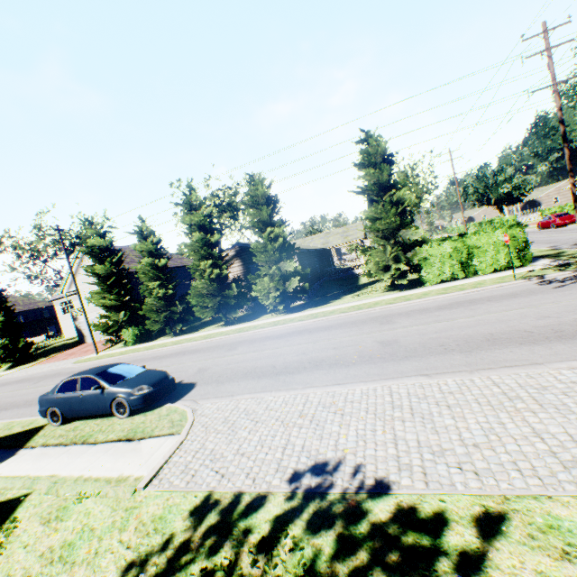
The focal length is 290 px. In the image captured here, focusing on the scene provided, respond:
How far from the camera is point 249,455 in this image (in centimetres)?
583

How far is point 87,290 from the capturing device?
36.0 metres

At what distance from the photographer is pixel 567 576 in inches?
109

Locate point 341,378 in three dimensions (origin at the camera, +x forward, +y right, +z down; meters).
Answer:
(8.34, 1.53, 2.59)

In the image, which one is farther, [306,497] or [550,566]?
[306,497]

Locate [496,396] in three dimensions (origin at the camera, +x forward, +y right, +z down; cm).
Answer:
(564, 406, 211)

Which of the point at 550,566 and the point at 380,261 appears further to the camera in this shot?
the point at 380,261

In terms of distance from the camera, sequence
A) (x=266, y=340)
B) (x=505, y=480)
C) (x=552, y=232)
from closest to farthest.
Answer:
(x=505, y=480) → (x=266, y=340) → (x=552, y=232)

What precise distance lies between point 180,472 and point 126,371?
588 centimetres

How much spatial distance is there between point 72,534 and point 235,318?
62.0ft

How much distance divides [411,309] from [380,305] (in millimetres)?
2367

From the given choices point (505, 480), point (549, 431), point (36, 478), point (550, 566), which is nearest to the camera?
point (550, 566)

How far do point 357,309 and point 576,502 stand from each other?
13.4 meters

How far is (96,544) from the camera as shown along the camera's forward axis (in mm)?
4617

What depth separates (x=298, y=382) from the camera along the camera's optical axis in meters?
8.77

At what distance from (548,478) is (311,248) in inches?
960

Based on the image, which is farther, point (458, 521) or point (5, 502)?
point (5, 502)

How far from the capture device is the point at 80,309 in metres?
36.7

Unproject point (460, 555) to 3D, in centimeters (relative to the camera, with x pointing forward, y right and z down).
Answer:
(317, 189, 294)

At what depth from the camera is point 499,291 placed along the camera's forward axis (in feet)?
43.3

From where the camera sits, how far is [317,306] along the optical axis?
72.8 ft

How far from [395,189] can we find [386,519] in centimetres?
1863

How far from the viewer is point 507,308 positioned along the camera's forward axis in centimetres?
1062
